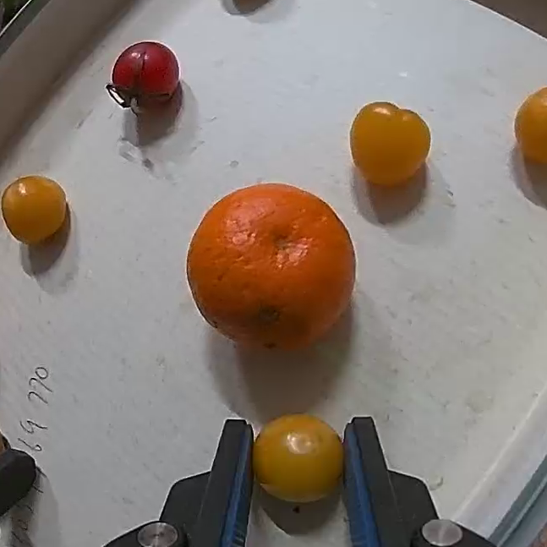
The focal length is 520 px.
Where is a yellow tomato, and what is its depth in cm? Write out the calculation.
Location: (296, 451)
Edges: (298, 414), (298, 502)
Size in pixels = 502 − 414 = 88 px
True size ≈ 2.0 cm
Distance = focal length × true size ÷ size in pixels = 520 × 2.0 ÷ 88 = 11.8 cm
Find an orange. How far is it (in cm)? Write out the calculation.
Location: (272, 253)
Edges: (188, 259), (354, 271)
Size in pixels = √((354 − 188)² + (271 − 259)²) = 166 px
True size ≈ 3.6 cm
Distance = focal length × true size ÷ size in pixels = 520 × 3.6 ÷ 166 = 11.3 cm
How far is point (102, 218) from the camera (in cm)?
15.4
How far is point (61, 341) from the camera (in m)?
0.15
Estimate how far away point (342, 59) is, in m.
0.15
